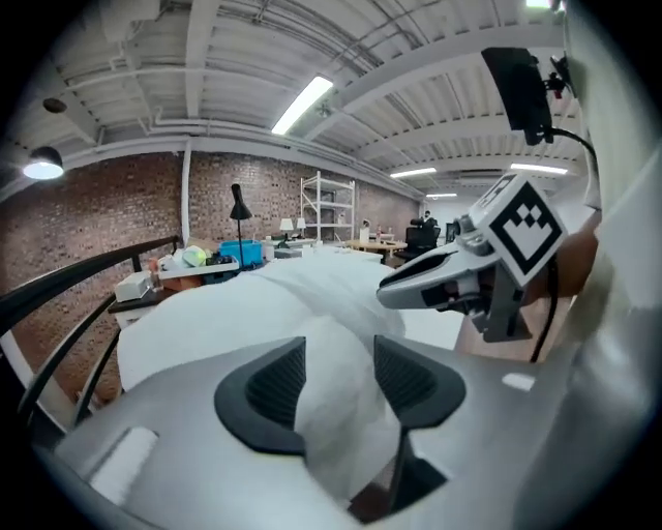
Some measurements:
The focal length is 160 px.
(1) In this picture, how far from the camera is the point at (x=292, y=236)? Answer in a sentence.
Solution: The camera is separated from the point at (x=292, y=236) by 2.83 m.
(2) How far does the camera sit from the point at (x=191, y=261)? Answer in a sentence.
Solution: The z-distance from the camera to the point at (x=191, y=261) is 0.58 m.
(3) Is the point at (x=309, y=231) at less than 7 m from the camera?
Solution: yes
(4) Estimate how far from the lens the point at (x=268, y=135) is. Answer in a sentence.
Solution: As far as I can tell, the point at (x=268, y=135) is 2.11 m from the camera.
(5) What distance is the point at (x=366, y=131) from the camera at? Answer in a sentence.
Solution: The camera is separated from the point at (x=366, y=131) by 2.61 m.
